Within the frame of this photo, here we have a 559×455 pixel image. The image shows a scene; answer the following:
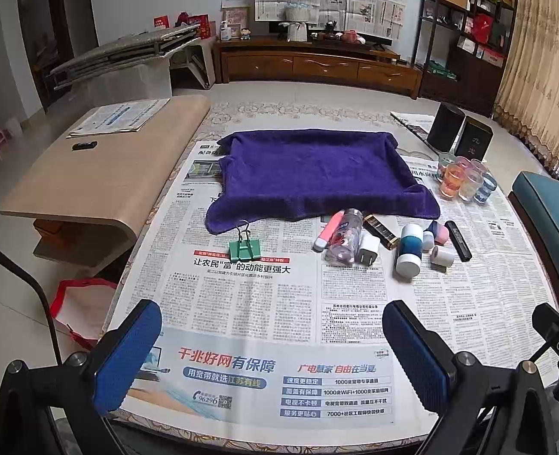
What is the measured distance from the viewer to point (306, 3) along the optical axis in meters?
1.59

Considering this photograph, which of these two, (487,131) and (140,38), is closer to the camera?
(487,131)

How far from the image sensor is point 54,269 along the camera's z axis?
0.53 metres

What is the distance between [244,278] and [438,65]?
2.73m

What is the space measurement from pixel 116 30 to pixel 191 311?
3066 mm

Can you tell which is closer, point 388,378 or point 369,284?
point 388,378

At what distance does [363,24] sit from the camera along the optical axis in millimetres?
1668

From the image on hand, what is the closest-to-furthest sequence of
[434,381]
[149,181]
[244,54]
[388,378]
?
[434,381], [388,378], [149,181], [244,54]

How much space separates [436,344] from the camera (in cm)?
7.2

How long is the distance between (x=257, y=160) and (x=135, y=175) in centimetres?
23.1

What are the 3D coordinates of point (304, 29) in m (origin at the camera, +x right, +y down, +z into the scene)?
(0.214, -1.600, 1.705)

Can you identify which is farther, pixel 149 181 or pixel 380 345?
pixel 149 181

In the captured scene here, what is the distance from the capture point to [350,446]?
198 millimetres

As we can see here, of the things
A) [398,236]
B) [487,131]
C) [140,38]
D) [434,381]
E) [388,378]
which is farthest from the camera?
[140,38]

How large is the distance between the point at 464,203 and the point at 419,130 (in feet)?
0.97

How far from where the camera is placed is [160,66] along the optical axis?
129.2 cm

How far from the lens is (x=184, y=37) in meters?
1.29

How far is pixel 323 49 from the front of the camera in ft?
5.99

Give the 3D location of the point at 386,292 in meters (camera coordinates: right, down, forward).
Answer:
(0.142, 0.085, 0.323)

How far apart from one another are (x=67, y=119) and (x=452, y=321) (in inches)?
124.48

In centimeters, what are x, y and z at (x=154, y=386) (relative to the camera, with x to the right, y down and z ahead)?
(-14.0, 17.9, 23.4)

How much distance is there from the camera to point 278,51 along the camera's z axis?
1.83m

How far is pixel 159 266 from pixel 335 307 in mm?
244
